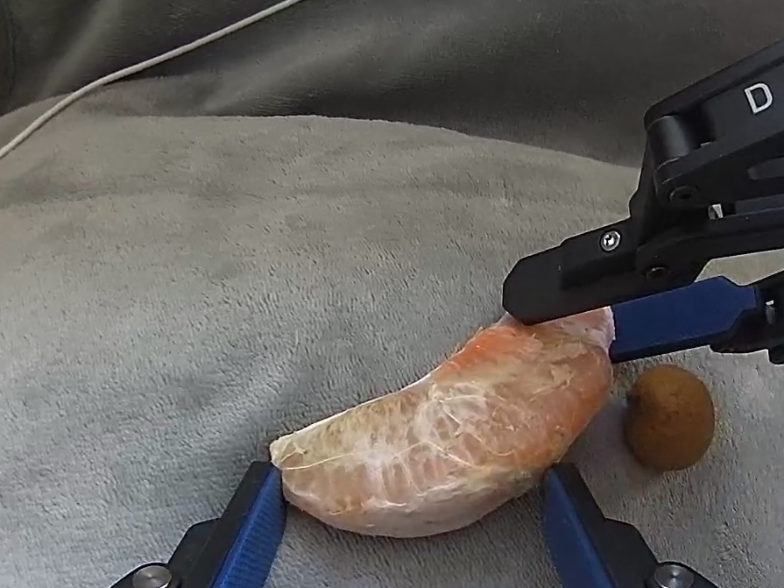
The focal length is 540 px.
**Judging by the image, how wide do you think the peeled citrus segment at (416,461) is (centimetres)?**
3.4 cm

**How far does the small brown longan at (669,425) lie from the point of view of this shot (centimetres)?**
13.1 cm

